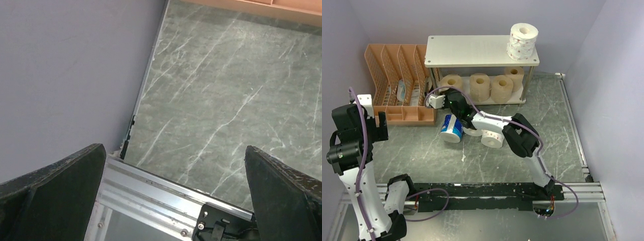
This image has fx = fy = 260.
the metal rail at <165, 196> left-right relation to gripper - left
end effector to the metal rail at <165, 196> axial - 10.9 cm
